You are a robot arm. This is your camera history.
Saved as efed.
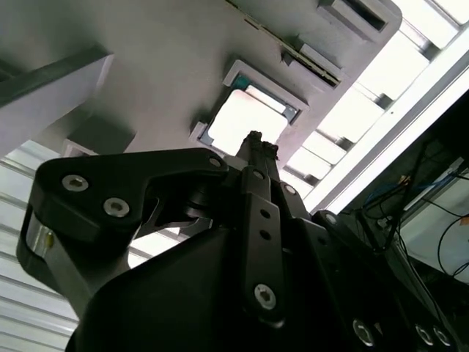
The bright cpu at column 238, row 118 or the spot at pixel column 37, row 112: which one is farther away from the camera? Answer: the bright cpu at column 238, row 118
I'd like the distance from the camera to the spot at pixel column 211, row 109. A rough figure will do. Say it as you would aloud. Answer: twenty centimetres
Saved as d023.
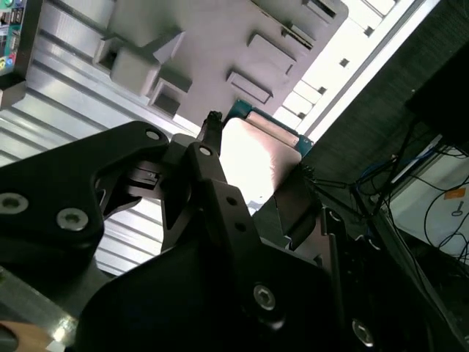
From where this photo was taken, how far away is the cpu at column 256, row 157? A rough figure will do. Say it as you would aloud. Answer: fourteen centimetres
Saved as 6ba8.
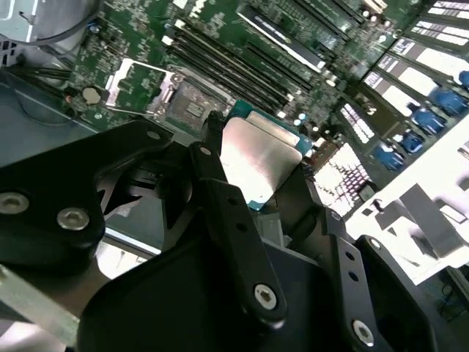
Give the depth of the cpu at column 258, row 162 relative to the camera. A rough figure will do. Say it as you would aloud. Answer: fifteen centimetres
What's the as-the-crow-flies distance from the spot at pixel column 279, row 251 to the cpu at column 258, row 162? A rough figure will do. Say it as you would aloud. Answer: seven centimetres
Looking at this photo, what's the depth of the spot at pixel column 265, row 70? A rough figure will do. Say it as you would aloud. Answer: thirty-three centimetres
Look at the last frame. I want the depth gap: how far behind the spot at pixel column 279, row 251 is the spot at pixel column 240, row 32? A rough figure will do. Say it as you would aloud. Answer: twenty-two centimetres
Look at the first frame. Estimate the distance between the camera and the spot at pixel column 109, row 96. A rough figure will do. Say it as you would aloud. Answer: twenty centimetres
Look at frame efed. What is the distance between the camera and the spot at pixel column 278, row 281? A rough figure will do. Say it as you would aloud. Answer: seven centimetres
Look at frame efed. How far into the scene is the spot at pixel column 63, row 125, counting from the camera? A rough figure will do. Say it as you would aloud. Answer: twenty-one centimetres
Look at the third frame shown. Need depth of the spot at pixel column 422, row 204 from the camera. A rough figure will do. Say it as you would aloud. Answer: thirty-eight centimetres
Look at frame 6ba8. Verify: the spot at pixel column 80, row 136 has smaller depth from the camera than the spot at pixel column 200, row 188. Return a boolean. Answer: false
